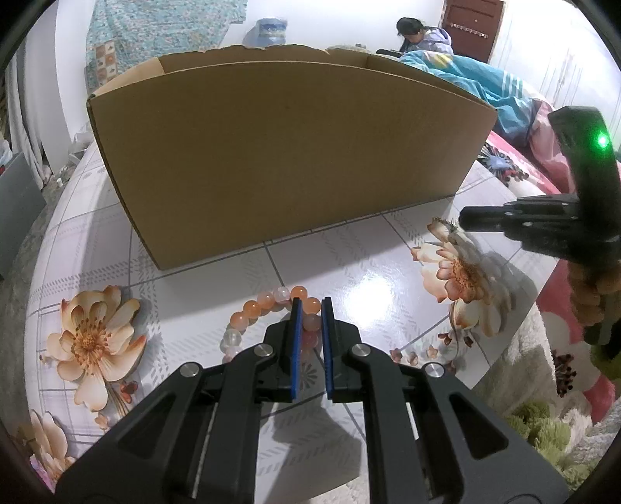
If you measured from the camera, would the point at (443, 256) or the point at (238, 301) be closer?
point at (238, 301)

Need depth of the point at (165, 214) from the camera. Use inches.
4.1

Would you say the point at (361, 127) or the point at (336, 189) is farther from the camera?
point at (336, 189)

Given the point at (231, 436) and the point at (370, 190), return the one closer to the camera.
point at (231, 436)

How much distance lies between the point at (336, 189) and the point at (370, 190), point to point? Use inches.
1.2

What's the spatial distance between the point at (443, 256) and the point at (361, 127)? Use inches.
4.9

